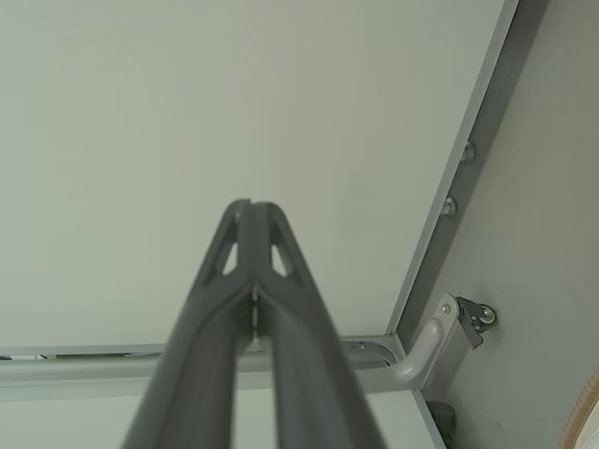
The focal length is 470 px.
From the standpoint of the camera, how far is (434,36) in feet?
2.062

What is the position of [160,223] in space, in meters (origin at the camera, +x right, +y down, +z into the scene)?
(-0.217, -0.001, 0.720)

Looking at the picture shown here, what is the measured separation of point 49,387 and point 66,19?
579 mm

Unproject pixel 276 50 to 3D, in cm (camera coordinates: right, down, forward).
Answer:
(-2.9, -22.7, 59.5)

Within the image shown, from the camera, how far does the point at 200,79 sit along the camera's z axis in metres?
0.597

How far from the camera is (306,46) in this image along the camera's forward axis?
1.969 feet

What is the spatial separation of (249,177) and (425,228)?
32.5cm

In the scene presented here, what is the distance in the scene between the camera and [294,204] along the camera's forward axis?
75.0 centimetres

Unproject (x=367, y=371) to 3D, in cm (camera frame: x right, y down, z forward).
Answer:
(11.6, 25.5, 87.3)

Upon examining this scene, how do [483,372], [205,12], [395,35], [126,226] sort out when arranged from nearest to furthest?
[205,12] → [395,35] → [126,226] → [483,372]

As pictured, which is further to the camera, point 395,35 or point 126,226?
point 126,226

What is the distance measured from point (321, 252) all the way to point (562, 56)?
0.447 meters

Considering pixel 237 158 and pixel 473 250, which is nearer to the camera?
pixel 237 158

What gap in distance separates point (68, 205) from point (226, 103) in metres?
0.282

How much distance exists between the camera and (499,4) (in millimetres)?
619

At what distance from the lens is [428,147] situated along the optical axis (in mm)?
738

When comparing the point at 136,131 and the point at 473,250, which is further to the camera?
the point at 473,250

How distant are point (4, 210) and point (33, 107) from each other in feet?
0.573

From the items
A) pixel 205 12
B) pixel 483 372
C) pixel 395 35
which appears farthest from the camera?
pixel 483 372

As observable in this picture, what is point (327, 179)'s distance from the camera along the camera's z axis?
0.737m

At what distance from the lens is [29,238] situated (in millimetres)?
681

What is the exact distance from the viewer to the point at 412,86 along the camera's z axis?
66.7 cm

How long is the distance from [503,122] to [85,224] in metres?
0.661
